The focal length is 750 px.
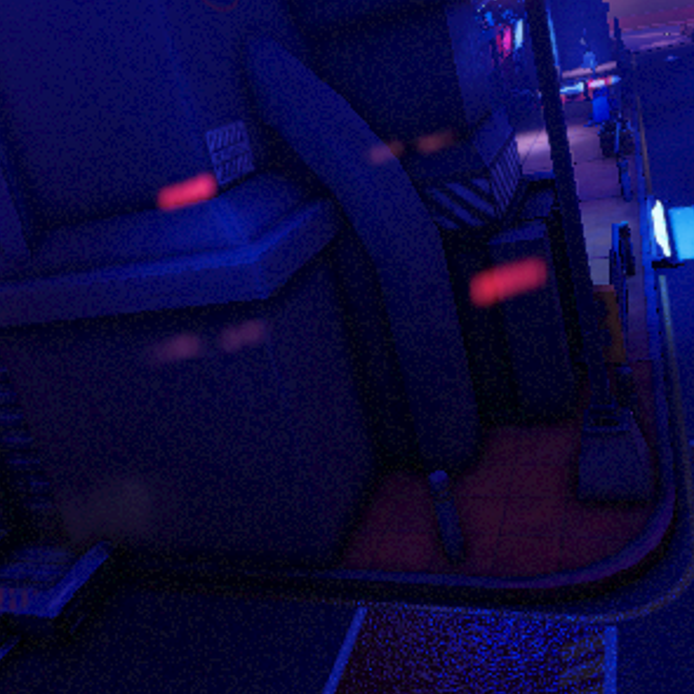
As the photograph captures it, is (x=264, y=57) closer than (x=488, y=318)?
Yes

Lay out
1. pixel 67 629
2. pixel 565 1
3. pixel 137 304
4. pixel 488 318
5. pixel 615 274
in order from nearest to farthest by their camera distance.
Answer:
1. pixel 137 304
2. pixel 67 629
3. pixel 488 318
4. pixel 615 274
5. pixel 565 1

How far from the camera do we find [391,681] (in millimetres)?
7924

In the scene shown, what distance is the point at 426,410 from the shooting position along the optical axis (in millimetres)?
10130

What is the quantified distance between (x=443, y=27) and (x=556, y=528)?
658cm

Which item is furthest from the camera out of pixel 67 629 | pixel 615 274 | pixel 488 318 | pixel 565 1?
pixel 565 1

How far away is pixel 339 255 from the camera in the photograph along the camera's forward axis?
981cm

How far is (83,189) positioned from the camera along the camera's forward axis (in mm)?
8628

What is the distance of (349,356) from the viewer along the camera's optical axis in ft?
33.4

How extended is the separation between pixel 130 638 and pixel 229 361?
3.52 metres

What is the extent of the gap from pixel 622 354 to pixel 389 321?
2.79 m

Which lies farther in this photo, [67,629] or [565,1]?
[565,1]

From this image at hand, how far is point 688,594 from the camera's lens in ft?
26.4

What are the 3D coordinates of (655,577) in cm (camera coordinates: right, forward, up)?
(315, 832, -227)

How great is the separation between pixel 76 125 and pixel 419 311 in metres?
4.70

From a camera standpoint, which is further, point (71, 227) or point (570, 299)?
point (570, 299)

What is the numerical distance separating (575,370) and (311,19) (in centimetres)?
667

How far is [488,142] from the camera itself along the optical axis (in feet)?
36.2

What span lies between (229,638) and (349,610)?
1372 millimetres

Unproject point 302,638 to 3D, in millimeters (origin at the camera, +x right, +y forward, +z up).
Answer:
(-503, 8698, -3040)

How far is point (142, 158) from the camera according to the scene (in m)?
8.18

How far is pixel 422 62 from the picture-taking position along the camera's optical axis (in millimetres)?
10256

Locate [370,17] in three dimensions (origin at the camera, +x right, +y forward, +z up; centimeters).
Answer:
(33, 1010, 471)
